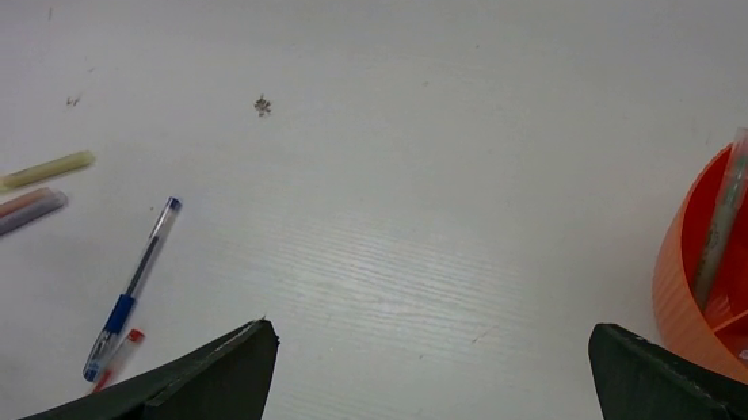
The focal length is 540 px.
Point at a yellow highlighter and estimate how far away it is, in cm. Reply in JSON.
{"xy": [83, 159], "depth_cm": 45.5}
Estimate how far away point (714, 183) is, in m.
0.267
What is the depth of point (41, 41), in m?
0.529
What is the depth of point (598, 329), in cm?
14.4
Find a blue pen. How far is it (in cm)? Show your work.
Location: (115, 323)
Edges: (86, 379), (178, 199)
Span in pixels = sqrt((178 - 86)^2 + (379 - 199)^2) = 202 px
True span ≈ 14.8 cm
Depth = focal length * true span / span in pixels = 540 * 14.8 / 202 = 39.6 cm
